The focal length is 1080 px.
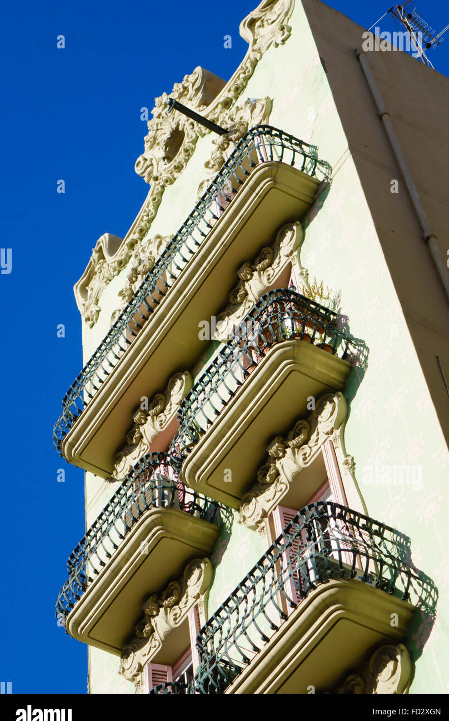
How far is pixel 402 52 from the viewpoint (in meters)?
19.5

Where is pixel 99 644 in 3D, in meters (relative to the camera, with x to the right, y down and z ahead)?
(-1.73, 3.95, 15.00)

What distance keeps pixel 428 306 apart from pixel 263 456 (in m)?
2.77

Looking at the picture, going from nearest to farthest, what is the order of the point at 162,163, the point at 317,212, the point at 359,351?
the point at 359,351
the point at 317,212
the point at 162,163

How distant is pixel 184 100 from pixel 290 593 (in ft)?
38.5

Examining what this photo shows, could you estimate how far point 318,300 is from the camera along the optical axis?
1388cm

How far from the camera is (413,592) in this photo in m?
10.3

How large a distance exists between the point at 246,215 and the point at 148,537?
4717 millimetres

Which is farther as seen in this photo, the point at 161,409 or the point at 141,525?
the point at 161,409

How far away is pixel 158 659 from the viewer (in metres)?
14.6

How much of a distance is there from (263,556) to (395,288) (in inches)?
139

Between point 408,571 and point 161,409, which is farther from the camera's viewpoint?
point 161,409

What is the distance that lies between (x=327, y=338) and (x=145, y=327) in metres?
4.08

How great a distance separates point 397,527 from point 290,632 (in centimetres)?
162

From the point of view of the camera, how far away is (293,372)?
41.3ft

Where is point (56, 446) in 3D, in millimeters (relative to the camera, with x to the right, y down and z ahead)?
(-2749, 1413, 17702)

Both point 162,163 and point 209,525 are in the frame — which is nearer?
point 209,525

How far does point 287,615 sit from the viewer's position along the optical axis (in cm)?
1064

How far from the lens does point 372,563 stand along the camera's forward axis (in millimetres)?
10969

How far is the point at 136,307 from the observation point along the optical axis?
57.4ft

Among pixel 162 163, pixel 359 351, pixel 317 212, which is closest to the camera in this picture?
pixel 359 351

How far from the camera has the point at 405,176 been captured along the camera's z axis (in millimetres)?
14875

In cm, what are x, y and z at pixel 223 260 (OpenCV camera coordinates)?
(-2, -146, 1581)
